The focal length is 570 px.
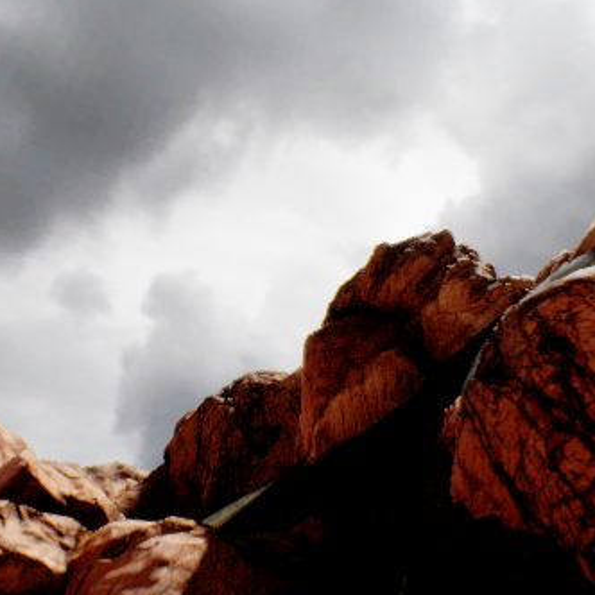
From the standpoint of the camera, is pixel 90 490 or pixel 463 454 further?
pixel 90 490

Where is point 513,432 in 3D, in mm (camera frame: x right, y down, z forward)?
(3829, 2341, 11670)

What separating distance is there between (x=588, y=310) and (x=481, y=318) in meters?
12.5

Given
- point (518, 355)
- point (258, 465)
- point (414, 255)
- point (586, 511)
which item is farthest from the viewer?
point (258, 465)

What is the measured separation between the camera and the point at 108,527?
2075 cm

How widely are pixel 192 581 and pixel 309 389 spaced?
47.4 feet

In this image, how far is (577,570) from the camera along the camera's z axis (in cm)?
1010

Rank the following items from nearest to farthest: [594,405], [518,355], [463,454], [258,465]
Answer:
[594,405], [518,355], [463,454], [258,465]

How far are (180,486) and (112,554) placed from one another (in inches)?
1106

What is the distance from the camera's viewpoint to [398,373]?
2637 cm

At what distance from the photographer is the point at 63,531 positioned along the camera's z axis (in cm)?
2149

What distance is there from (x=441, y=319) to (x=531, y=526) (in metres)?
14.2

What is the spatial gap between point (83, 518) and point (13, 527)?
4.10 metres

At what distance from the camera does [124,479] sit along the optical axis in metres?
73.8

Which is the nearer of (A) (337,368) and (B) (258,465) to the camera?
(A) (337,368)

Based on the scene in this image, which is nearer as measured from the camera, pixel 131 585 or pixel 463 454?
pixel 463 454

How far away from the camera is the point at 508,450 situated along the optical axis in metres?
11.8

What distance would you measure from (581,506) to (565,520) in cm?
49

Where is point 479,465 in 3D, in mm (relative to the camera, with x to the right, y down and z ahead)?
(3558, 3257, 12972)

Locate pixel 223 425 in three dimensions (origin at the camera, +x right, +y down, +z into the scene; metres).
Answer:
(-6.16, 9.65, 46.48)

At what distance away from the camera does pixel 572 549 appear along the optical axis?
1023 cm

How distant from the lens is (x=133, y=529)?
817 inches

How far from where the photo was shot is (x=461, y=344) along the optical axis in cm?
2451
